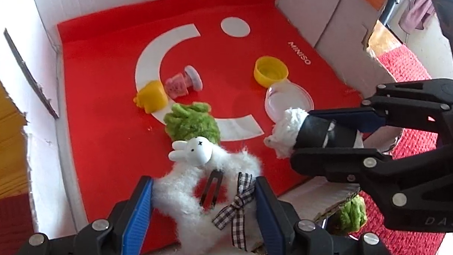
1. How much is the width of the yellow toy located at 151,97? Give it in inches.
0.9 inches
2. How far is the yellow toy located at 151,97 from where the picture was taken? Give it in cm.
15.5 centimetres
